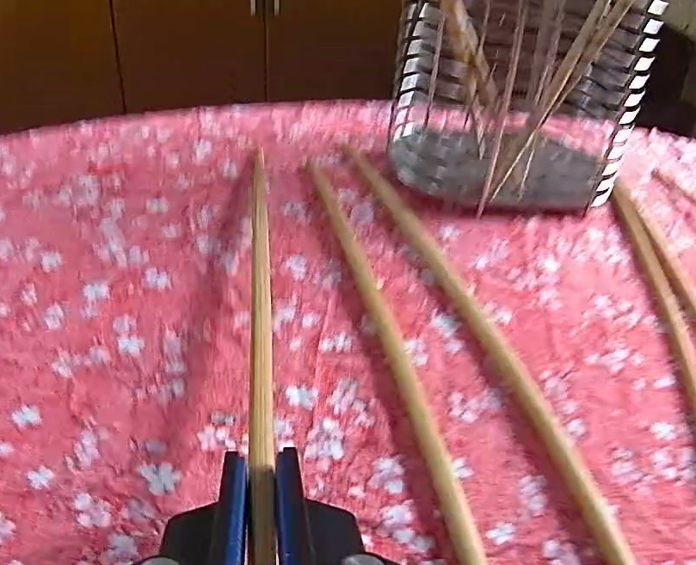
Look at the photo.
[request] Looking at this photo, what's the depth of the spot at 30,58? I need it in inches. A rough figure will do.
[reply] Estimated at 42 inches.
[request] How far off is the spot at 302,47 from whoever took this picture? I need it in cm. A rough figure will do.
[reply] 128 centimetres or so.
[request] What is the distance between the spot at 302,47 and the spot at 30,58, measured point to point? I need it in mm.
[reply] I'd say 692 millimetres.
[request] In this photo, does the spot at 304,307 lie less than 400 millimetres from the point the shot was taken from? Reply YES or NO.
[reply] YES
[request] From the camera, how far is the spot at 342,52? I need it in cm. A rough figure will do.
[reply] About 132 centimetres from the camera.
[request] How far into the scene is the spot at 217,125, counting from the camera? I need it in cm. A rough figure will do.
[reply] Maybe 32 centimetres.
